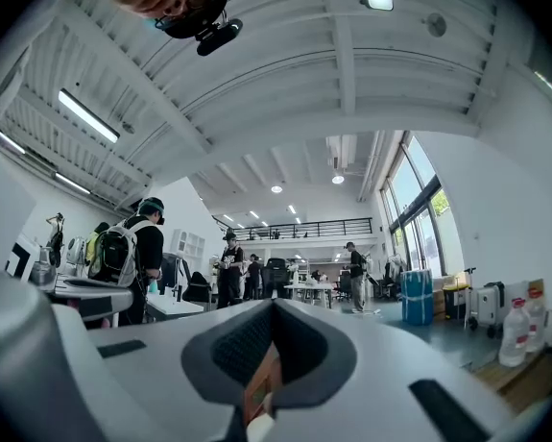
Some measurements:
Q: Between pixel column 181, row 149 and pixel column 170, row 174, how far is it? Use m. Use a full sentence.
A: The vector from pixel column 170, row 174 to pixel column 181, row 149 has a length of 0.58 metres.
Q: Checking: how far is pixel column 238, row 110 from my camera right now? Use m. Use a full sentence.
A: Measured from the camera, pixel column 238, row 110 is 1.50 metres away.
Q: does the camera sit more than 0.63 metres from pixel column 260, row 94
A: Yep.
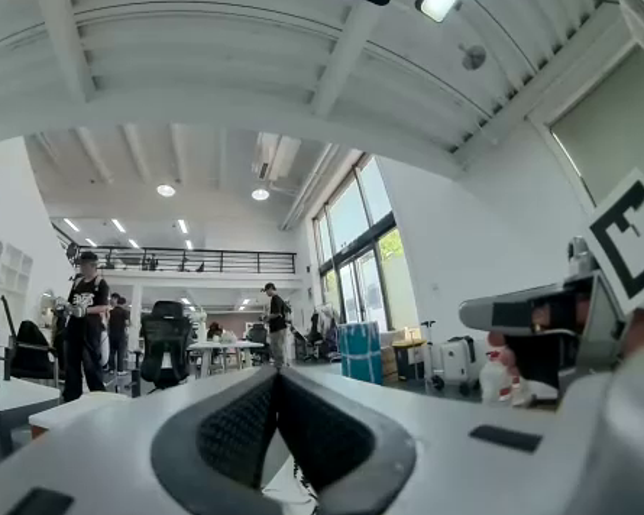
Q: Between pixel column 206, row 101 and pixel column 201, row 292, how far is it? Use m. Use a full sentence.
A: The vector from pixel column 201, row 292 to pixel column 206, row 101 has a length of 5.41 metres.
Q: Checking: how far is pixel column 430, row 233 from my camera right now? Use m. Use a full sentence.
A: Measured from the camera, pixel column 430, row 233 is 3.07 metres away.
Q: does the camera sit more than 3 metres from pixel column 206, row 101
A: Nope.
